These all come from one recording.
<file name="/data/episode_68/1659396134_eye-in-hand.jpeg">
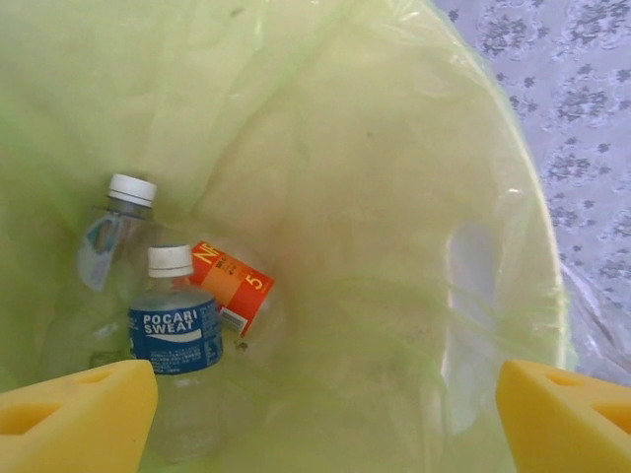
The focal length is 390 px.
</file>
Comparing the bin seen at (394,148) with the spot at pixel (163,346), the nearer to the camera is the bin seen at (394,148).
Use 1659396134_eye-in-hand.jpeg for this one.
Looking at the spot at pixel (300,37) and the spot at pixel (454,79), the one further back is the spot at pixel (300,37).
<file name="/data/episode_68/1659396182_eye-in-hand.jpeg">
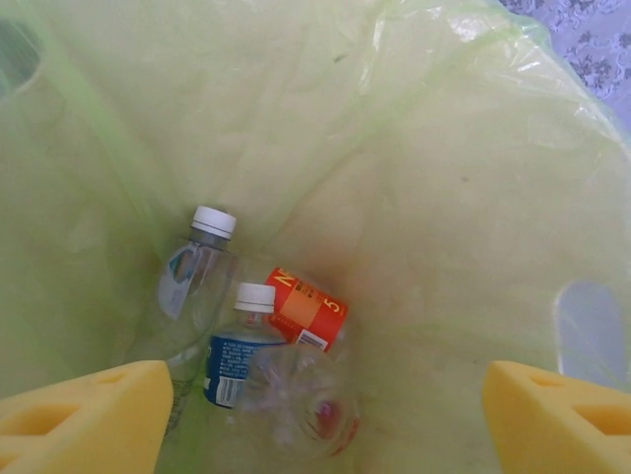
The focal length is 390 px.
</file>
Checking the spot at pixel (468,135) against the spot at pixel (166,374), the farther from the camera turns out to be the spot at pixel (468,135).
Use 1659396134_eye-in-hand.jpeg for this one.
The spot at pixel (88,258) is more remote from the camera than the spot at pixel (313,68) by 8.8cm.
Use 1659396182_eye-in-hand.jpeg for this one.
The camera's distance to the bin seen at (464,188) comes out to 20.7cm.
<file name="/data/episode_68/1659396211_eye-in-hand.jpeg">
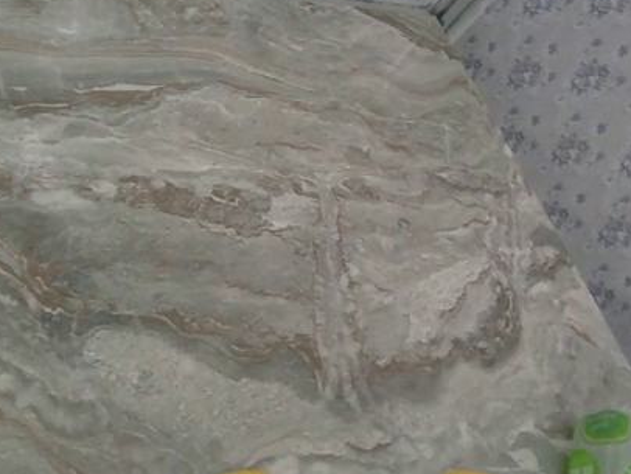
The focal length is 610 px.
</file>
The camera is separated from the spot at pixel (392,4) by 75.4cm.
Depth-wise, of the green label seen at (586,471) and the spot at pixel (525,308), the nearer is the green label seen at (586,471).
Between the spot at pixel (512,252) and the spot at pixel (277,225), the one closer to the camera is the spot at pixel (277,225).
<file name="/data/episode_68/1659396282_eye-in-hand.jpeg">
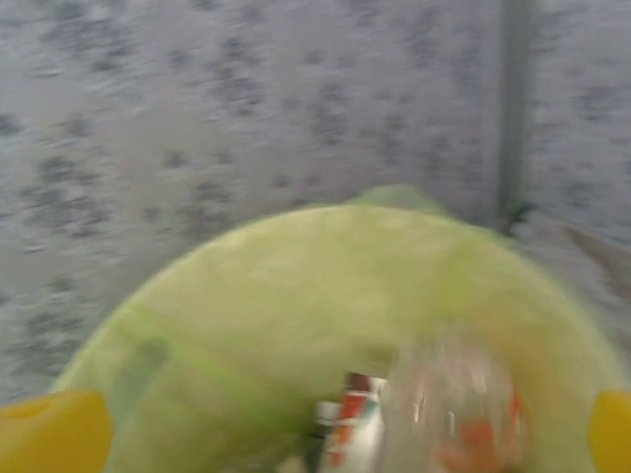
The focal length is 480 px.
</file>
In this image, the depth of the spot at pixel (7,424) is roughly 7.8cm.
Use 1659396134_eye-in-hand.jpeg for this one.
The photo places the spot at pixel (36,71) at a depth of 18.5cm.
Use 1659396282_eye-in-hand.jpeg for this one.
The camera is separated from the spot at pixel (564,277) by 53.4cm.
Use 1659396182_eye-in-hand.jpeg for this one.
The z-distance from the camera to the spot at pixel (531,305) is 17.5cm.
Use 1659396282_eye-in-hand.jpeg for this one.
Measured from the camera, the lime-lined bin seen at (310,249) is 28.7cm away.
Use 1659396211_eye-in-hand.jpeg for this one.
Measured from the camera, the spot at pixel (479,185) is 65.9cm away.
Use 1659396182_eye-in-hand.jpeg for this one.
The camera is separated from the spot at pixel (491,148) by 18.5cm.
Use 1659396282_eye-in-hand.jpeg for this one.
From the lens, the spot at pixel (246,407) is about 35.6cm away.
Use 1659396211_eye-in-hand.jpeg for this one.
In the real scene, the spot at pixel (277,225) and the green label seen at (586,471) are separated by 33.5cm, point to point.
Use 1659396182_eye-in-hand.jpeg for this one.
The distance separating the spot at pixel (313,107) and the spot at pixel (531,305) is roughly 15.6cm.
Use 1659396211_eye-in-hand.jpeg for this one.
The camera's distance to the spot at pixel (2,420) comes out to 32.8cm.
